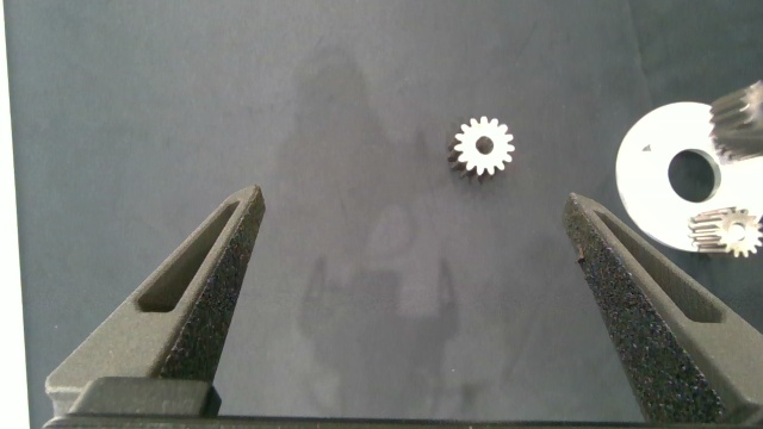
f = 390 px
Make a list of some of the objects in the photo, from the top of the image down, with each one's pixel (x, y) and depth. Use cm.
1. small metal gear: [737, 117], 31.5 cm
2. small metal gear: [483, 147], 34.0 cm
3. small metal gear: [738, 232], 31.9 cm

